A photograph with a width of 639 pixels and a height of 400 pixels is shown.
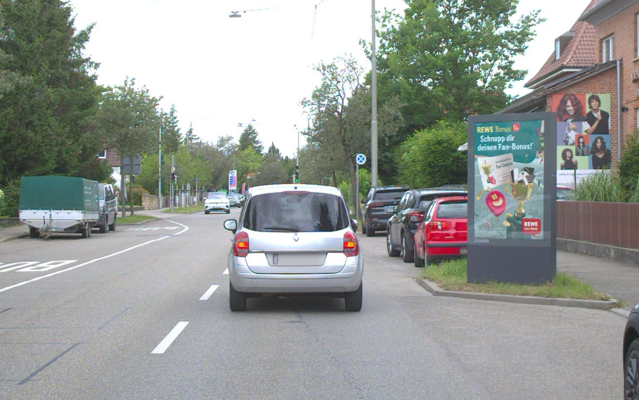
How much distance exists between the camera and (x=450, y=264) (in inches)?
860

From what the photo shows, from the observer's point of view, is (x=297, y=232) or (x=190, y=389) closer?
(x=190, y=389)

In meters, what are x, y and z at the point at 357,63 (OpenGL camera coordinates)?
(1.79, 6.37, -61.79)

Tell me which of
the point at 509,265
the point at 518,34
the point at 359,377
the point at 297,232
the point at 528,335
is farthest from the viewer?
the point at 518,34

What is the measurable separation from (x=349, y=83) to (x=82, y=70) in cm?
1333

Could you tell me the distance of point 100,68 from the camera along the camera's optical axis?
7617 cm

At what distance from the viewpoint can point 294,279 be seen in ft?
50.2

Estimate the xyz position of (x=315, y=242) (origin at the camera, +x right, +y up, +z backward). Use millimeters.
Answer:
(-45, -493, -15370)

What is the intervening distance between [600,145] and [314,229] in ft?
101

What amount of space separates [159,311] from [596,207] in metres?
15.1

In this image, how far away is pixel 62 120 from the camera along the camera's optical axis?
202ft

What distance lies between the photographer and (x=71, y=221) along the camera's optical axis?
146 feet

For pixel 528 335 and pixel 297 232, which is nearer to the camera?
pixel 528 335

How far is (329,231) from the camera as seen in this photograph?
15.5m

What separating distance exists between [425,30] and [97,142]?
2111 cm

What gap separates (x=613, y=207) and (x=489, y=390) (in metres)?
17.9

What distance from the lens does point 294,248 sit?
1535 centimetres

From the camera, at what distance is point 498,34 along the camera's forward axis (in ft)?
212

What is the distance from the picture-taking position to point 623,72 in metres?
44.7

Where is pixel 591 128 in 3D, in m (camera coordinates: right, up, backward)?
(9.21, 2.40, -44.68)

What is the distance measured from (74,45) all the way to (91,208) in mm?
20718

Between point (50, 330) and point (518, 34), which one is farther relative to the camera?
point (518, 34)

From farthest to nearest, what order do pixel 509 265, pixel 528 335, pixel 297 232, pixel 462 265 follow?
pixel 462 265, pixel 509 265, pixel 297 232, pixel 528 335
